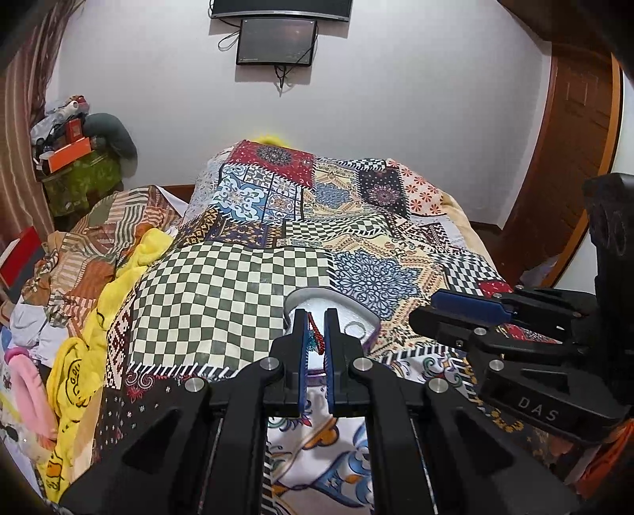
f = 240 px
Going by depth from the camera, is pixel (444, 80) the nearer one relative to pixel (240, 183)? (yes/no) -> no
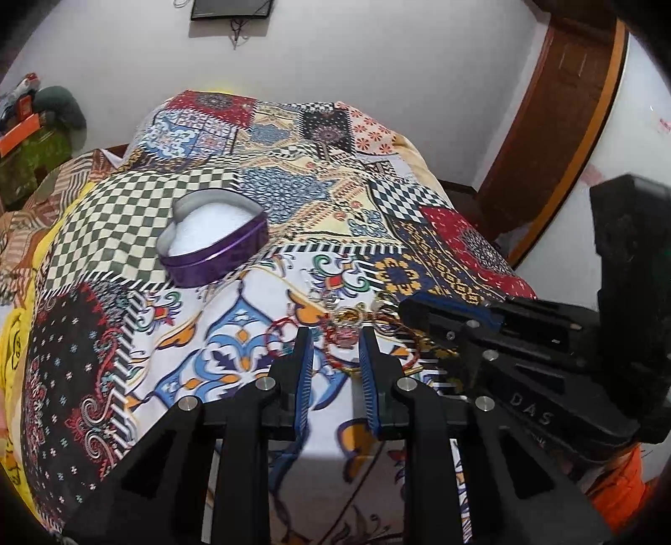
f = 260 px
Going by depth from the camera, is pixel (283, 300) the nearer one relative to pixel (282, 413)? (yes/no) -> no
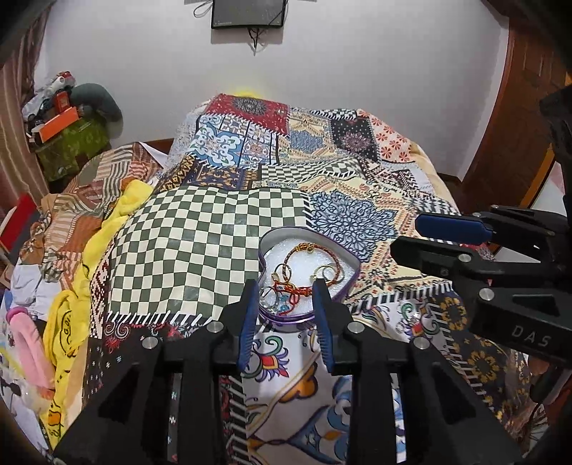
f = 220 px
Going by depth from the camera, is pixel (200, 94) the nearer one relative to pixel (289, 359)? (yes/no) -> no
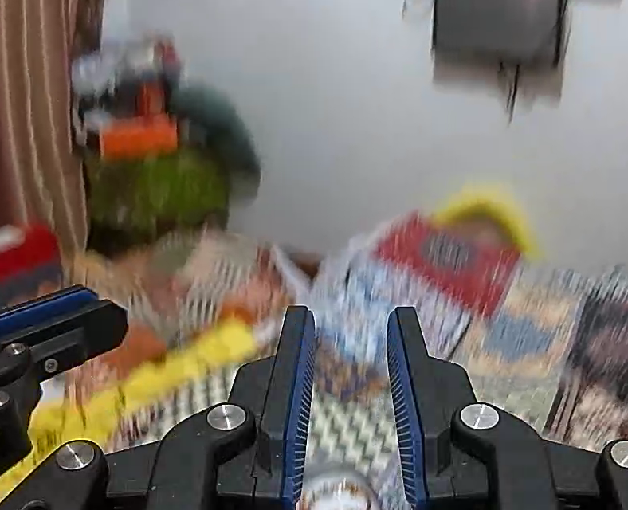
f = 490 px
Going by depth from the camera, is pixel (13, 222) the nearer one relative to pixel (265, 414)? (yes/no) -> no
